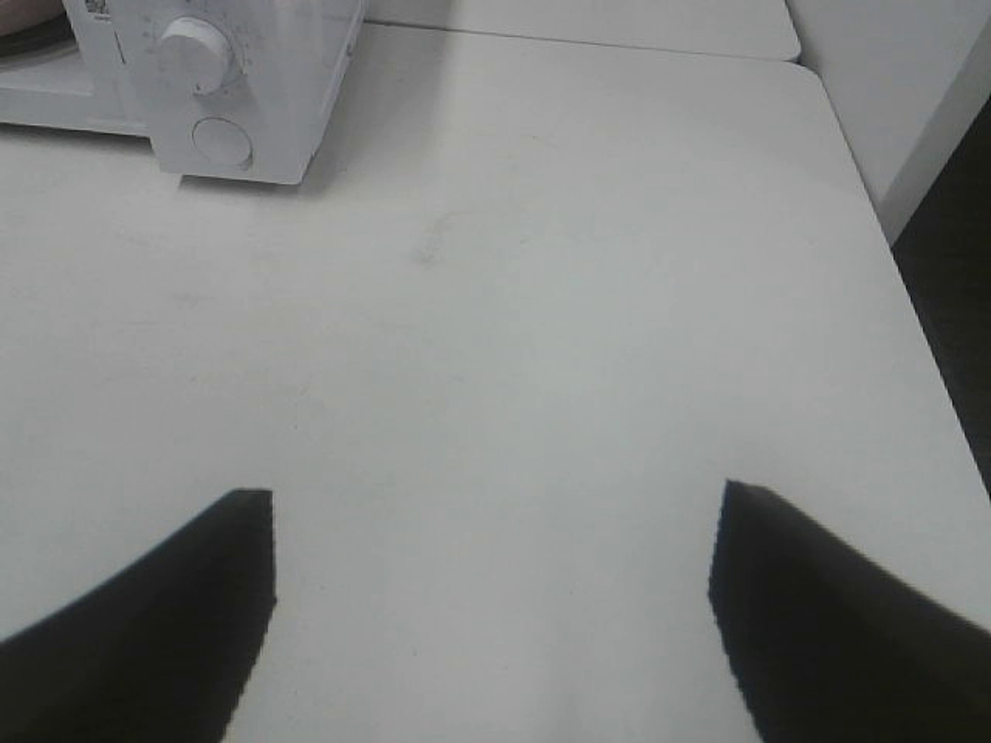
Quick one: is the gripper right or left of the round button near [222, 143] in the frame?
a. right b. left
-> a
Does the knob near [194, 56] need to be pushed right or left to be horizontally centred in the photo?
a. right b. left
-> a
